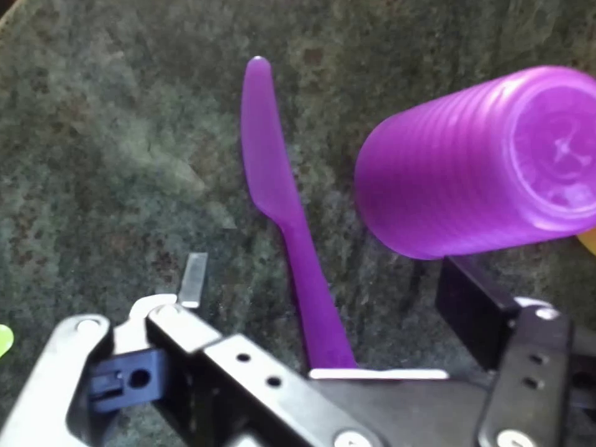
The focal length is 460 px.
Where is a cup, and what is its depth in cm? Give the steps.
Pixel: (482, 164)
Opposite edges: (477, 84), (511, 247)
Apparent span = sqrt((511 - 477)**2 + (247 - 84)**2) = 167 px
True span ~ 5.9 cm
Distance = focal length * true span / apparent span = 460 * 5.9 / 167 = 16.3 cm
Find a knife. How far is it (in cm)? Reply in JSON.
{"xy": [285, 213], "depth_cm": 21.7}
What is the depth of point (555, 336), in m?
0.106
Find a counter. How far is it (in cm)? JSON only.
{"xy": [97, 156], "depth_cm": 20.7}
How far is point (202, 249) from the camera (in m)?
0.212
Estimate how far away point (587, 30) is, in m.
0.248
